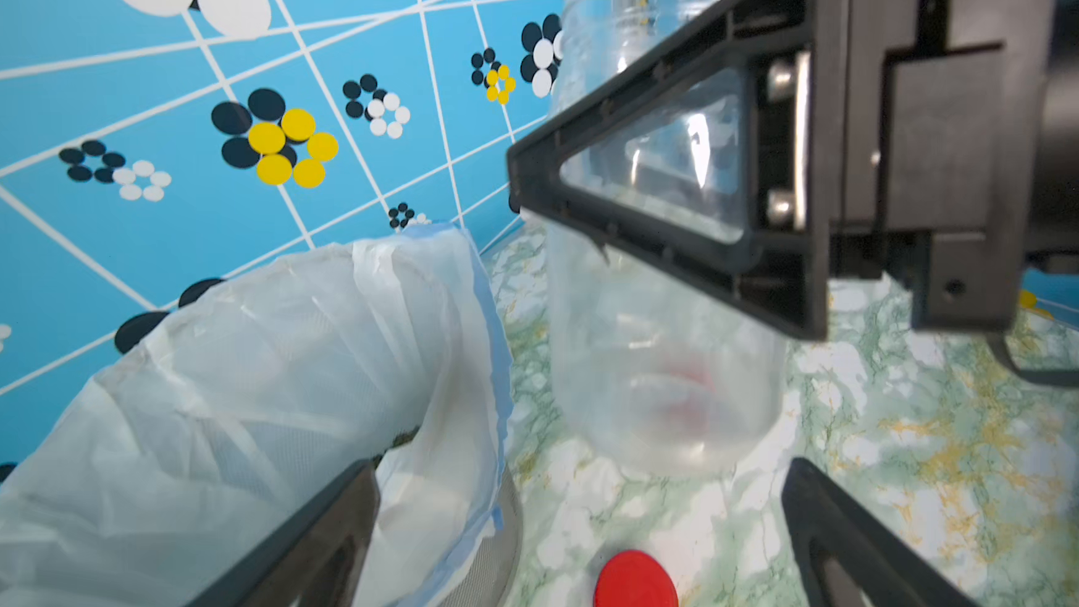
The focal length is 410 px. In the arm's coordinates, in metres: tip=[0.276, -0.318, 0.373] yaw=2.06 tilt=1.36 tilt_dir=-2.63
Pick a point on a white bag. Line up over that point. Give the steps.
White bag: pixel (247, 361)
Going straight down, the gripper lands: below the image
Error right in the image ~ -0.263 m
Error up in the image ~ 0.149 m
Image right, in the arm's axes = (cos(yaw), sin(yaw)) = (cos(2.06), sin(2.06)) = (-0.470, 0.883)
Image up, in the arm's axes = (-sin(yaw), cos(yaw)) = (-0.883, -0.470)
Move = error right * image right + error up * image up = -0.263 * (-0.470, 0.883) + 0.149 * (-0.883, -0.470) = (-0.008, -0.302) m
Target = tip + move = (0.276, -0.318) + (-0.008, -0.302) = (0.268, -0.620) m
Length of the move = sqrt((-0.008)**2 + (-0.302)**2) = 0.302 m
Lined up already (within 0.02 m)? 0.302 >= 0.02, so no
